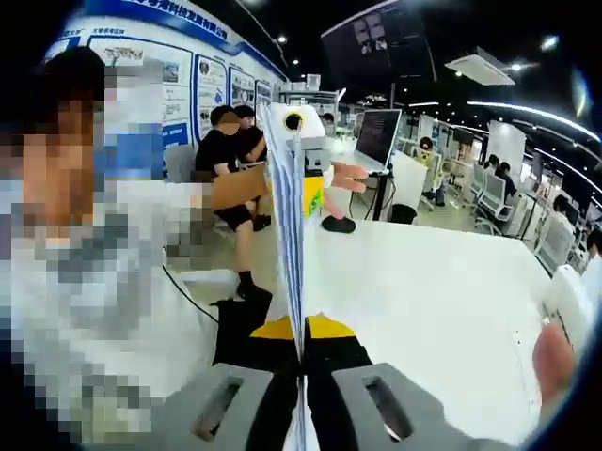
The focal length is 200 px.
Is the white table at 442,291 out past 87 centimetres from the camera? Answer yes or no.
No.
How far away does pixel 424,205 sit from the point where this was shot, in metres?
About 2.733 metres.
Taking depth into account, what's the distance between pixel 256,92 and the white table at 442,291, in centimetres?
About 375.4 centimetres.
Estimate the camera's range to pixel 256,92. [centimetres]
About 284.7 centimetres.
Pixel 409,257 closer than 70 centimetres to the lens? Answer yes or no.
Yes.
